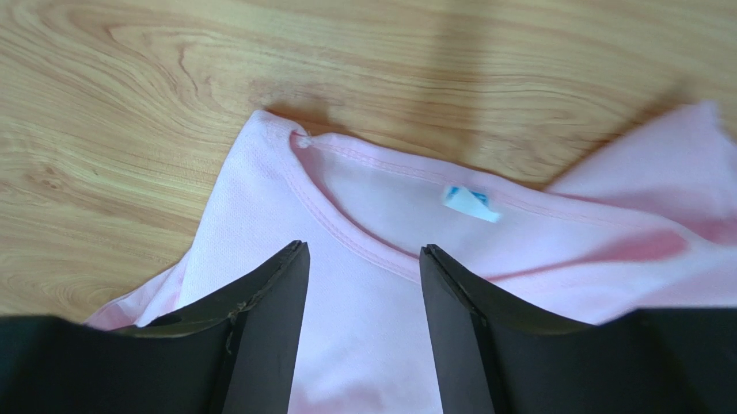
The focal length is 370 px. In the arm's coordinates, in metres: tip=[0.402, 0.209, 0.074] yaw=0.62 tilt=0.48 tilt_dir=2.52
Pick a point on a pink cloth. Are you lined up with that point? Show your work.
Pink cloth: pixel (607, 245)
Going straight down, the gripper lands at: (381, 192)
Gap right in the image ≈ 0.119 m
Gap up in the image ≈ -0.024 m
Image right, in the arm's axes = (cos(yaw), sin(yaw)) = (cos(0.62), sin(0.62)) = (0.814, 0.581)
Image up, in the arm's axes = (-sin(yaw), cos(yaw)) = (-0.581, 0.814)
Move = gap right * image right + gap up * image up = 0.119 * (0.814, 0.581) + (-0.024) * (-0.581, 0.814) = (0.111, 0.050) m
New position = tip + move = (0.402, 0.209) + (0.111, 0.050) = (0.513, 0.259) m
Distance to move = sqrt(0.111^2 + 0.050^2) = 0.122 m
Lined up (within 0.02 m)? 0.122 >= 0.02, so no
